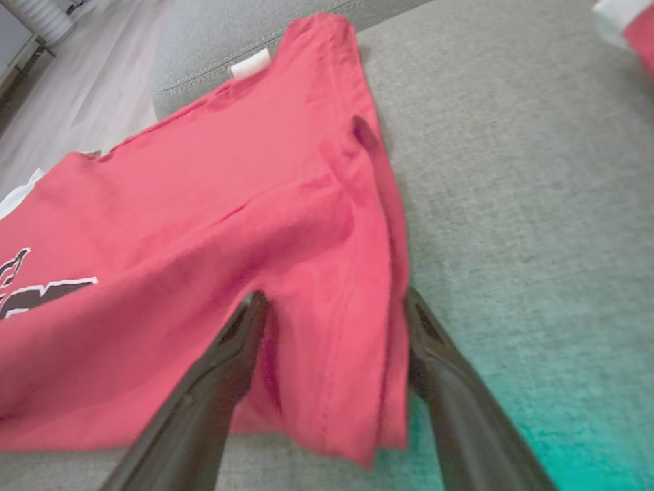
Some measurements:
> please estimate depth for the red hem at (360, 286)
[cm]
9.5 centimeters
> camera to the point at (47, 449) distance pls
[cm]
11.9 centimeters
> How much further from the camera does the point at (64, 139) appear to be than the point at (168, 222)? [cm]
125.6 centimeters
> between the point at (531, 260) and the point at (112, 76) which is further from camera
The point at (112, 76)
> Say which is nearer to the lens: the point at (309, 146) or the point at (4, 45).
The point at (309, 146)
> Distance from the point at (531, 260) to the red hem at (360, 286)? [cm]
4.8 centimeters
